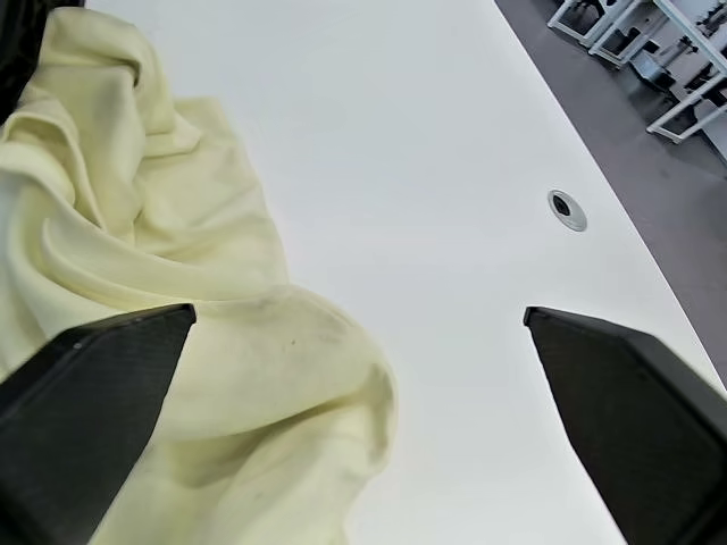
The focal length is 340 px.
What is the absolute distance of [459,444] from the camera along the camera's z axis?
21.4 cm

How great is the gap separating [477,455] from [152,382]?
0.199 m

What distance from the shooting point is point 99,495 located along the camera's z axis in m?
0.063

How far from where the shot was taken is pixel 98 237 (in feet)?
0.533

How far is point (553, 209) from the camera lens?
0.400 metres

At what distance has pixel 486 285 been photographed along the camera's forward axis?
297 millimetres

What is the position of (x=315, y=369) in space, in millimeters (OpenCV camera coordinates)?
(-26, 42, 188)

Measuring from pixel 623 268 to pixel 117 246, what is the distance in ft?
1.587

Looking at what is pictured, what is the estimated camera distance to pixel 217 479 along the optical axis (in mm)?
157

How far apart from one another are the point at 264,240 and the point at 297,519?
0.152 m

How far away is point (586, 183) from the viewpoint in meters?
0.463

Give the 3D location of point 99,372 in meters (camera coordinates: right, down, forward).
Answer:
(-0.049, 0.015, 0.064)

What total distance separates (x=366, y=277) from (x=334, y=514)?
14.3cm

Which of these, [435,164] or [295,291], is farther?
[435,164]

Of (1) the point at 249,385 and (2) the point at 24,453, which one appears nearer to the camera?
(2) the point at 24,453

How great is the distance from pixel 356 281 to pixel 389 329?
0.041 m

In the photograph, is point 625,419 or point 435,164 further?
point 435,164

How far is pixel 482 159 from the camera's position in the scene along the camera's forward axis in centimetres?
38.9

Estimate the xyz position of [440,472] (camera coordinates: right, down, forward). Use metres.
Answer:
(0.045, 0.104, 0.199)

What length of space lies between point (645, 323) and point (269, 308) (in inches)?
15.66

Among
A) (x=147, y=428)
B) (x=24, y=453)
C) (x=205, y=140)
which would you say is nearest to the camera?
(x=24, y=453)

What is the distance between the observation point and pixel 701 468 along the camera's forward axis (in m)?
0.048

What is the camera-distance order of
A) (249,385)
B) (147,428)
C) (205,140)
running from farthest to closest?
(205,140)
(249,385)
(147,428)
